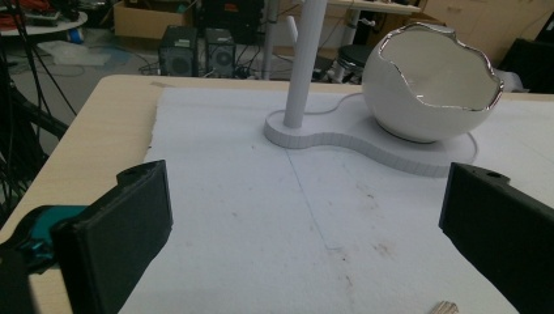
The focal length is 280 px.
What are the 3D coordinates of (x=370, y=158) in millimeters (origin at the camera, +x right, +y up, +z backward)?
(99, -2, -302)

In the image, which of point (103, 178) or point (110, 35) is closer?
point (103, 178)

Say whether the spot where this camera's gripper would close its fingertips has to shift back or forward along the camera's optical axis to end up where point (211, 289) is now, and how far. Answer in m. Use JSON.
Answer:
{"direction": "forward", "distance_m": 0.053}

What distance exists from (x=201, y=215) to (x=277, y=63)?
2.399 meters

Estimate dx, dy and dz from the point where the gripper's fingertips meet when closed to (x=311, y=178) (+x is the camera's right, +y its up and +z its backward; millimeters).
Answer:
(22, -13, -149)

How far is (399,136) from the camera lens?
0.314 meters

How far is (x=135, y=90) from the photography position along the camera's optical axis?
0.384 meters

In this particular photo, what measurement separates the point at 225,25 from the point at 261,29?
34.7 centimetres

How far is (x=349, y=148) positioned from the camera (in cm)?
31.1

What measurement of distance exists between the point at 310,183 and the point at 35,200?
218 mm

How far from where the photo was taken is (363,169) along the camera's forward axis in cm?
28.5

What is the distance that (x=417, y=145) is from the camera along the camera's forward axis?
1.018 feet

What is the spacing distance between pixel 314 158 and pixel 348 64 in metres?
1.114

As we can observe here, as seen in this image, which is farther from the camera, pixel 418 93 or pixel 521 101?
pixel 521 101

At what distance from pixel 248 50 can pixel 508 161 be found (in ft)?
8.462

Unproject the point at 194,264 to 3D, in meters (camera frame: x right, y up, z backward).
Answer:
(-0.052, -0.068, -0.178)

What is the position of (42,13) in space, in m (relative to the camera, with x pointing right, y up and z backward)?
(-1.719, 1.048, -2.064)

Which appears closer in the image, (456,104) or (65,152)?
(65,152)

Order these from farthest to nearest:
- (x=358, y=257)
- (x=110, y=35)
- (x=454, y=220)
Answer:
(x=110, y=35) > (x=358, y=257) > (x=454, y=220)

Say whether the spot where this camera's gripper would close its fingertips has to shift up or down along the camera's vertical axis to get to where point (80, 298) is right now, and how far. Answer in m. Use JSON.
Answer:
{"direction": "down", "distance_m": 0.020}

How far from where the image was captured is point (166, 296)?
0.527 feet

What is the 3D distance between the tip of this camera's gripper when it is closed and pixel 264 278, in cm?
9.6

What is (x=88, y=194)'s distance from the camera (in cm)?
22.6

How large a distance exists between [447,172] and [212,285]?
0.836 ft

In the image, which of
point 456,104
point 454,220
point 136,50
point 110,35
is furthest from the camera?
point 110,35

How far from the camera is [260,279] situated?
17.7cm

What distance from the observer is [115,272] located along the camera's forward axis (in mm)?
61
